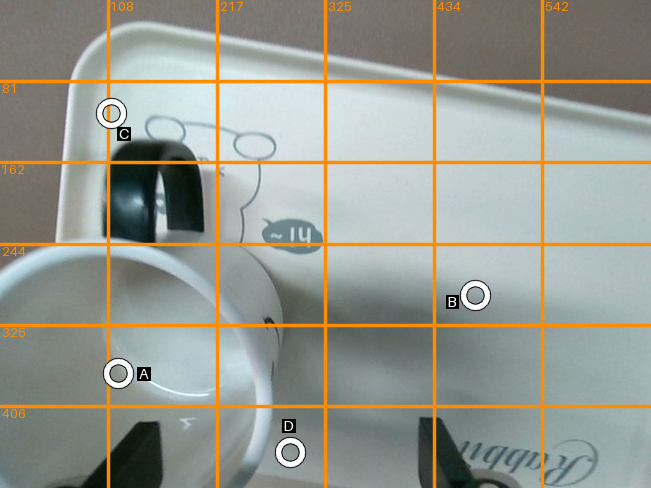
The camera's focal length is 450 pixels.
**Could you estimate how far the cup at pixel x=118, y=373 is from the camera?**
around 0.197 meters

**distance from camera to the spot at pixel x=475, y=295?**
around 0.217 meters

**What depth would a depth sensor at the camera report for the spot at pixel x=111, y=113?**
around 0.204 meters

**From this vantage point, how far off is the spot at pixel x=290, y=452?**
around 0.223 meters

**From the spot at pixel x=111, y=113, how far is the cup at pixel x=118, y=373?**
around 0.116 meters

